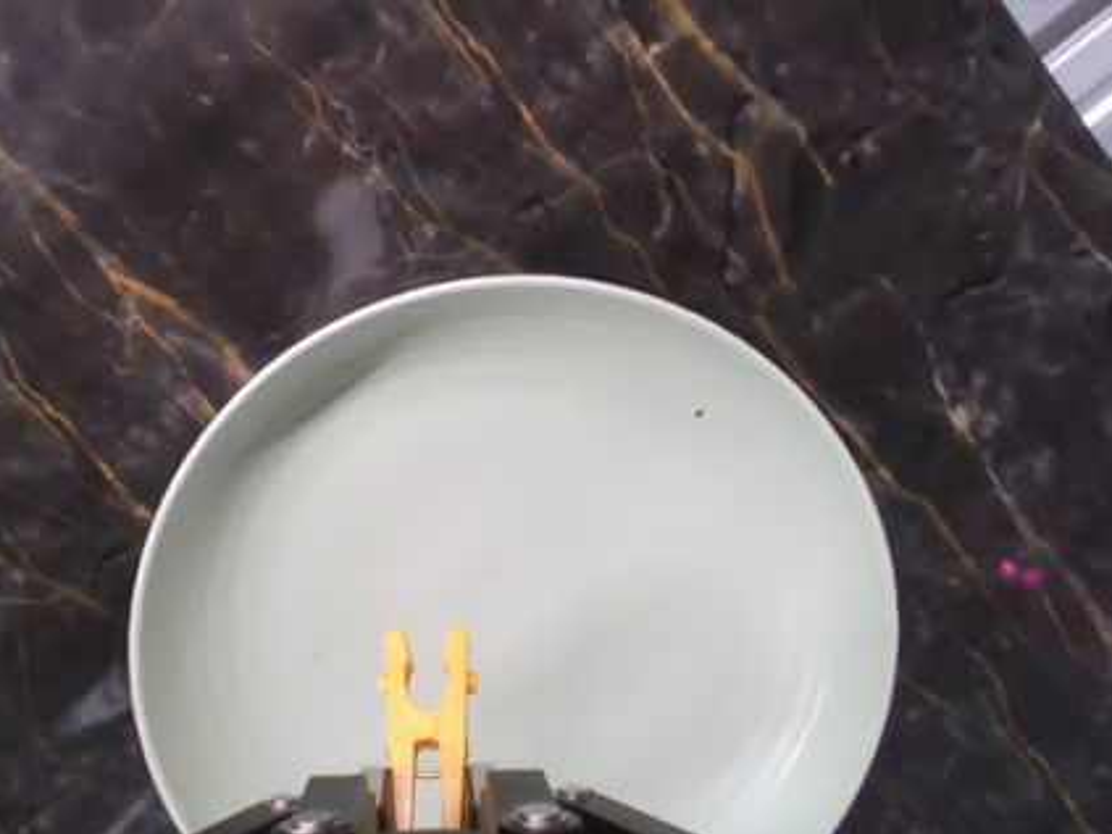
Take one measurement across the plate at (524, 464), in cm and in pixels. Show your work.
Real size ≈ 18.8 cm
Opposite edges: (145, 546), (889, 574)
Apparent size = √((889 − 145)² + (574 − 546)²) = 745 px
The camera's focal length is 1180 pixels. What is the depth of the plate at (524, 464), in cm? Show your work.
Depth = focal length × real size / apparent size = 1180 × 18.8 / 745 = 29.8 cm
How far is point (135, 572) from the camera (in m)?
0.326
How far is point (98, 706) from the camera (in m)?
0.334
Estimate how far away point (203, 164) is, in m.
0.305
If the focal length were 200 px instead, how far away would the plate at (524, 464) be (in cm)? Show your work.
Depth = focal length × real size / apparent size = 200 × 18.8 / 745 = 5.0 cm
